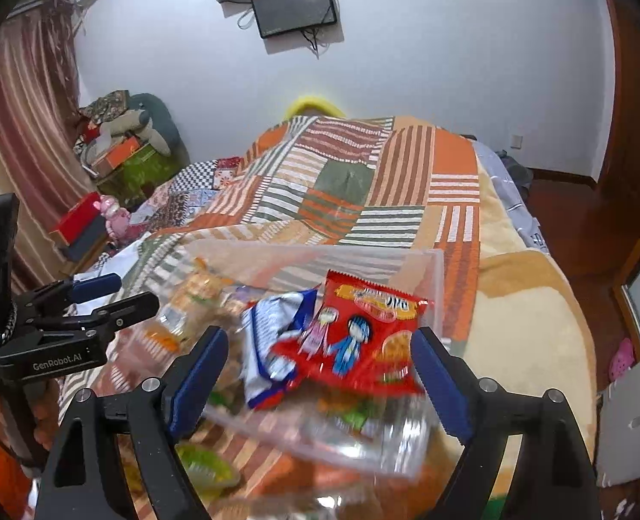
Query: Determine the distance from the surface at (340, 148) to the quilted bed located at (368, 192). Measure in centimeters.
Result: ~14.4 cm
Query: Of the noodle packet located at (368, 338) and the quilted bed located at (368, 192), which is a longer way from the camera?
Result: The quilted bed
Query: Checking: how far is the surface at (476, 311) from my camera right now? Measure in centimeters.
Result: ~21.5 cm
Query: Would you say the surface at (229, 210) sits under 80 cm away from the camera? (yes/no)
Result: Yes
